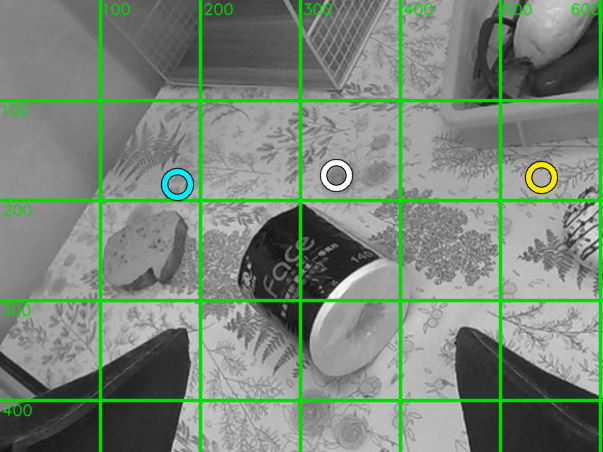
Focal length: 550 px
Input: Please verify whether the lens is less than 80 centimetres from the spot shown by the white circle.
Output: yes
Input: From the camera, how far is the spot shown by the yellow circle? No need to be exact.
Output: 45 centimetres
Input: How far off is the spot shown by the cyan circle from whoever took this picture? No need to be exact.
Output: 69 centimetres
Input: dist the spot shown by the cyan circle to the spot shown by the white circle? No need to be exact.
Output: 23 centimetres
